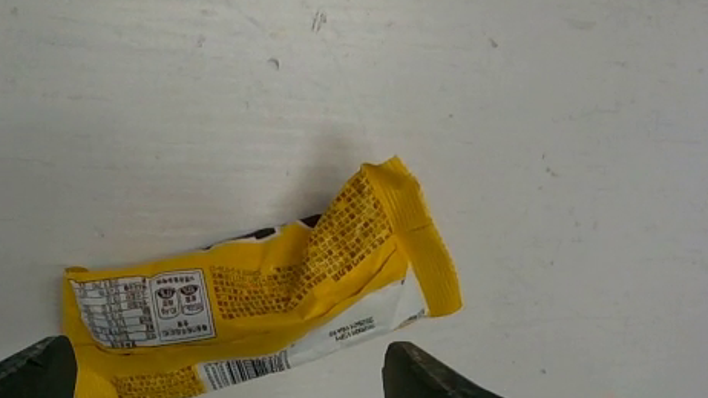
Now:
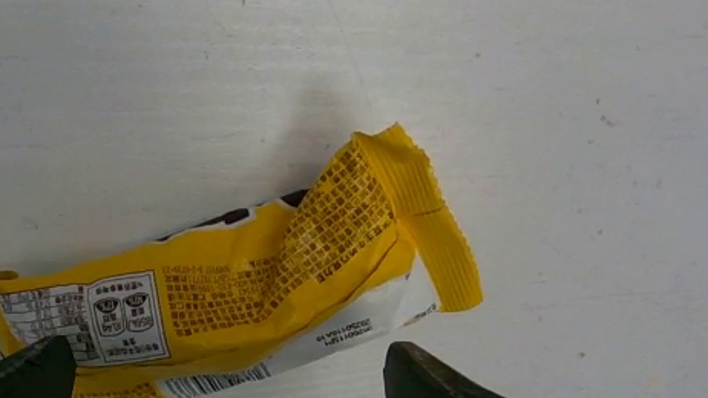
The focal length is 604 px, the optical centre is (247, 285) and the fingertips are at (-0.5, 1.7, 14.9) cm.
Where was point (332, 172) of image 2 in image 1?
[346, 194]
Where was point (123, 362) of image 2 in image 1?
[176, 341]
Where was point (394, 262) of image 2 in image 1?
[393, 268]
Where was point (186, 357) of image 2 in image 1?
[228, 337]
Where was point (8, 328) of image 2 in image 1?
[79, 311]
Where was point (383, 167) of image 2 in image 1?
[384, 192]
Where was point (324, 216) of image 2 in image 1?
[339, 228]
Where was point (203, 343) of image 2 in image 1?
[243, 325]
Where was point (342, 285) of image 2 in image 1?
[353, 283]
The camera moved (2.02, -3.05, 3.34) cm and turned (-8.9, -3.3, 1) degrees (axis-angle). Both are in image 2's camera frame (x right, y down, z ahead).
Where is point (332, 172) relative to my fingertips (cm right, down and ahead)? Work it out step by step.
Same point in image 1: (346, 194)
Lens distortion: small
Corrected for the turn = (346, 194) rotated by (8.9, 3.3, -1) degrees = (384, 91)
Parallax in y = 91 − 172 = -81 px
Pixels from centre = 91 − 285 = -194 px
Depth = (focal length × move down − pixels from centre × move ahead) / parallax = (604 × (-3.05) − (-194) × 3.34) / (-81) = (-1842.2 − (-647.96)) / (-81) = -1194.24 / (-81) = 14.7 cm
Right of the camera = (x − centre x) × depth / focal length = (332 − 247) × 14.7 / 604 = 2.1 cm
Down from the camera = (y − centre y) × depth / focal length = (172 − 285) × 14.7 / 604 = -2.8 cm
From the fingertips = (right, down, depth) − fingertips = (2.1, -2.8, 14.7) − (-0.5, 1.7, 14.9) = (2.6, -4.5, -0.2) cm
Would the fingertips close on that exact spot? no
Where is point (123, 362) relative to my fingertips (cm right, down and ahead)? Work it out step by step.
Same point in image 1: (176, 341)
Lens distortion: small
Corrected for the turn = (176, 341) rotated by (8.9, 3.3, -1) degrees = (211, 248)
Parallax in y = 248 − 362 = -114 px
Pixels from centre = 248 − 285 = -37 px
Depth = (focal length × move down − pixels from centre × move ahead) / parallax = (604 × (-3.05) − (-37) × 3.34) / (-114) = (-1842.2 − (-123.58)) / (-114) = -1718.62 / (-114) = 15.1 cm
Right of the camera = (x − centre x) × depth / focal length = (123 − 247) × 15.1 / 604 = -3.1 cm
Down from the camera = (y − centre y) × depth / focal length = (362 − 285) × 15.1 / 604 = 1.9 cm
From the fingertips = (right, down, depth) − fingertips = (-3.1, 1.9, 15.1) − (-0.5, 1.7, 14.9) = (-2.6, 0.2, 0.2) cm
Would the fingertips close on that exact spot? maybe
